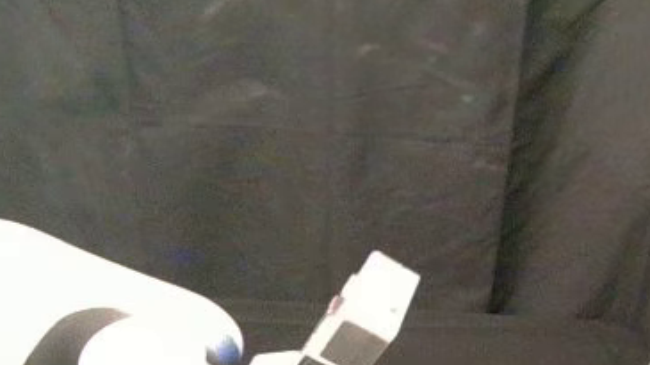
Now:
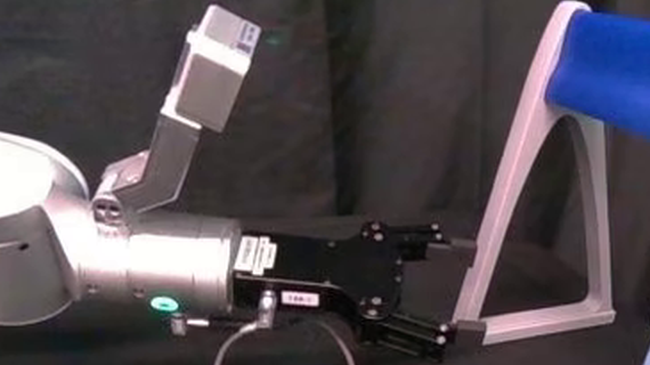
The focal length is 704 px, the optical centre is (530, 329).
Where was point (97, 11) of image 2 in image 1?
[302, 106]
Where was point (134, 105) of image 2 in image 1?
[319, 193]
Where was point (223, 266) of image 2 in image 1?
out of view
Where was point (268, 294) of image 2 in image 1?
out of view
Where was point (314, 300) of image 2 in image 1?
out of view
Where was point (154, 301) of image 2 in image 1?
out of view
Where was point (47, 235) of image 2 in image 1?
out of view
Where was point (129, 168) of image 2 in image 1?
out of view
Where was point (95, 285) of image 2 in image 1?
out of view
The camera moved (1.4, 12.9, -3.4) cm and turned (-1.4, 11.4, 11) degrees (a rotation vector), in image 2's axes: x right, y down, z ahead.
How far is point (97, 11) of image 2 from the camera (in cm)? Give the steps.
Same point in image 1: (302, 106)
Lens distortion: too large to triangulate
Depth by eye: about 67.5 cm
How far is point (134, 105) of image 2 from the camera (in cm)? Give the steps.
Same point in image 1: (319, 193)
Lens distortion: small
Without the rotation = (319, 193) rotated by (1.4, -11.4, -11) degrees = (127, 223)
Disparity in y = 223 - 105 = 118 px
Pixels from centre = 223 - 329 = -106 px
Depth = (focal length * move down - pixels from centre * move ahead) / disparity = (704 * 12.9 - (-106) * (-3.4)) / 118 = (9081.6 - 360.4) / 118 = 8721.2 / 118 = 73.9 cm
